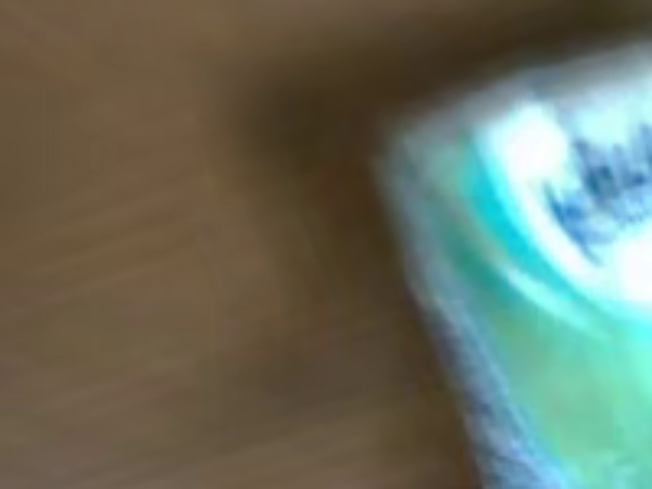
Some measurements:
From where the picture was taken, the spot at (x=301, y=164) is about 5.5 inches away.
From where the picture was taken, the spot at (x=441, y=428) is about 5.6 inches away.
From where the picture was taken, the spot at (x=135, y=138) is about 5.5 inches away.
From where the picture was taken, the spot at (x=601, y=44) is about 5.5 inches away.
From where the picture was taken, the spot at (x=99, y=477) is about 5.6 inches away.
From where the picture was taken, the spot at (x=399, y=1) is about 5.4 inches away.
